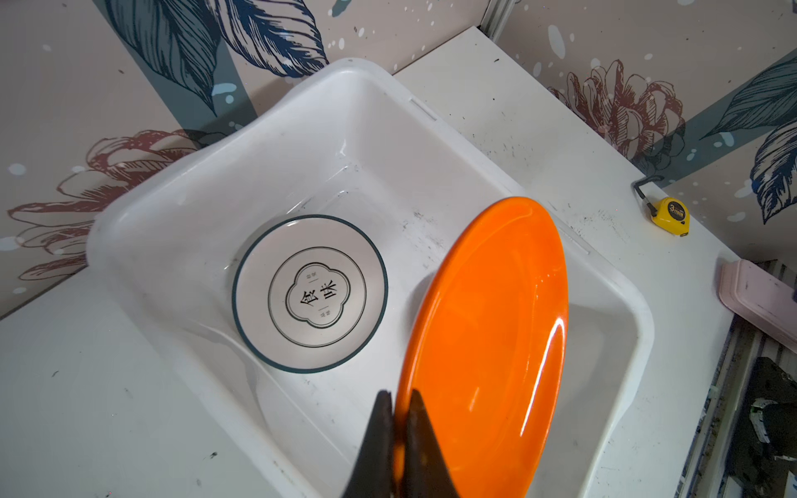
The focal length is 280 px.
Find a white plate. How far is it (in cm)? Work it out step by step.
Position in the image: (311, 277)
Edges: (232, 293), (387, 293)
Size in pixels = 387 - 232 = 155 px
True size: about 18.1 cm
Depth = focal length * true size / size in pixels = 280 * 18.1 / 155 = 32.7 cm
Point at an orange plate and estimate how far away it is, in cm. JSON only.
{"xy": [485, 350], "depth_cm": 14.4}
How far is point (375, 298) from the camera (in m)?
0.36
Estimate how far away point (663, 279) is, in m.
0.47
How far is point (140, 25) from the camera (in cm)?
24.2
